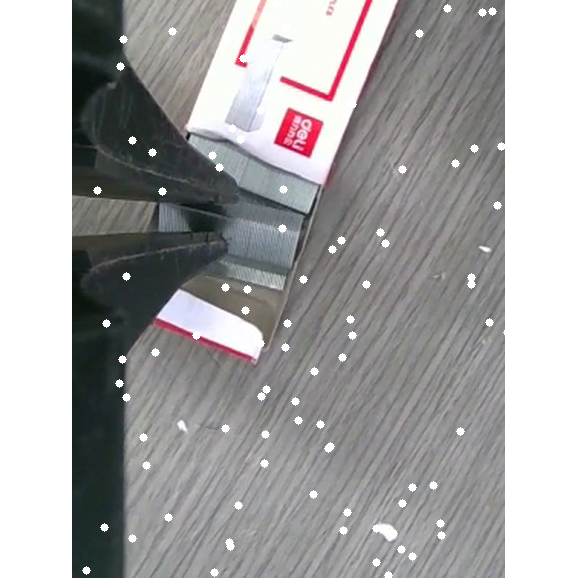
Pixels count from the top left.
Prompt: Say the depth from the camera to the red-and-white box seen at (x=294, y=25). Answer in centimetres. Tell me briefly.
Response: It's about 14.6 cm away.

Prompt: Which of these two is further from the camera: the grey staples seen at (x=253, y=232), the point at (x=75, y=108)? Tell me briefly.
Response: The grey staples seen at (x=253, y=232) sit farther back.

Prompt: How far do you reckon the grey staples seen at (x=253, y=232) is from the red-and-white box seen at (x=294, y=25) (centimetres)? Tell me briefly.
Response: I'd say 5.4 cm.

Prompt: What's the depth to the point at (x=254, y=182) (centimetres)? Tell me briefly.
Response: Looks like 15.4 cm.

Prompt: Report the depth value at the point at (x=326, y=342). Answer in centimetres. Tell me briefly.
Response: I'd estimate 16.4 cm.

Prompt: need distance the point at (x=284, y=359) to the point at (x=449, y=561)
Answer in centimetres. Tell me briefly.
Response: They're about 7.0 cm apart.

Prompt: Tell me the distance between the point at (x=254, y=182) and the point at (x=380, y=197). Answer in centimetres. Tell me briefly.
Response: I'd say 3.5 cm.

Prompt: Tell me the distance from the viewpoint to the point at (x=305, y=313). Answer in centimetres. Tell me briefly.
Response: Estimated at 16.3 cm.

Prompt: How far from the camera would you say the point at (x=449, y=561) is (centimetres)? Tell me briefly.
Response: It's about 16.8 cm away.

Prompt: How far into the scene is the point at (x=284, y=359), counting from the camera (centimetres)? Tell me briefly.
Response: Around 16.4 cm.

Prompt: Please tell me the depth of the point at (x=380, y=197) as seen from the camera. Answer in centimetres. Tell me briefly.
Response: Roughly 16.1 cm.

